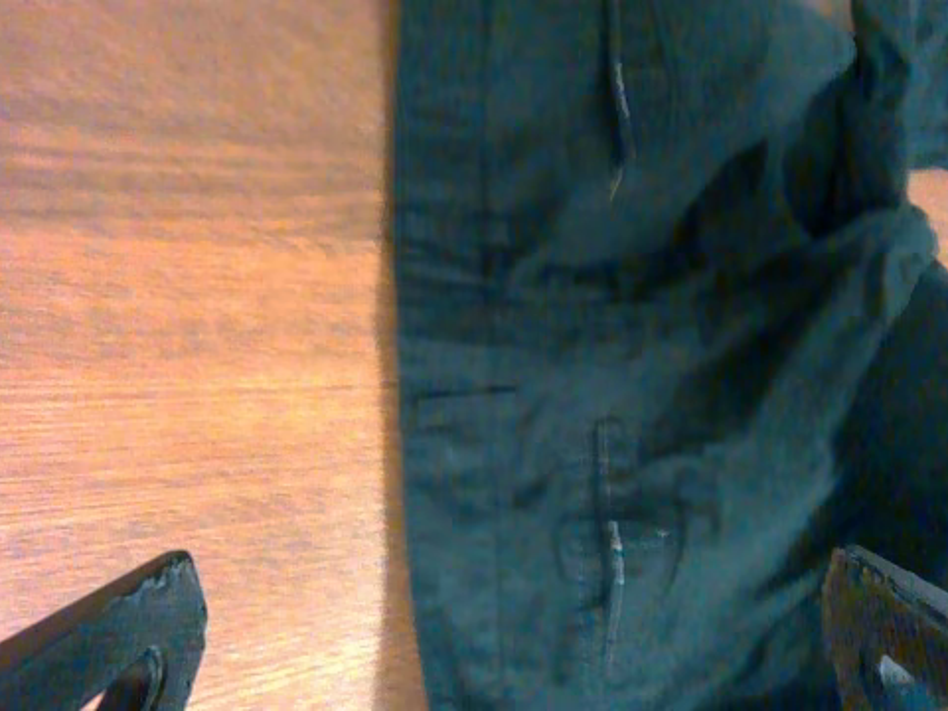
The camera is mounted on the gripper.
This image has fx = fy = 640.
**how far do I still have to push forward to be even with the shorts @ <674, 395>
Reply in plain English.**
Looking down the gripper's axis, the fingertips are behind the shorts @ <674, 395> by 8.8 inches.

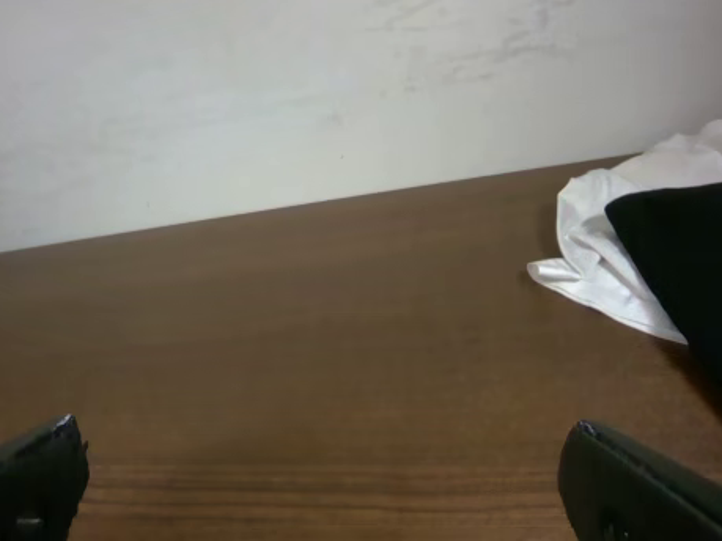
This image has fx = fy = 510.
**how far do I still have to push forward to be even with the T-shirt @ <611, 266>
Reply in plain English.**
Looking down the gripper's axis, the fingertips are behind the T-shirt @ <611, 266> by 11.2 inches.

